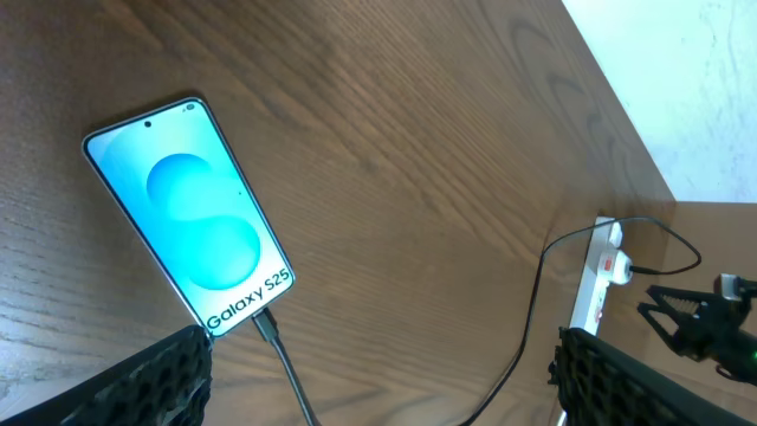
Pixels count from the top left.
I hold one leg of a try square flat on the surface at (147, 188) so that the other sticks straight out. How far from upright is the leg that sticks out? 2 degrees
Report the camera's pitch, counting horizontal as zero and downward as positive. 50 degrees
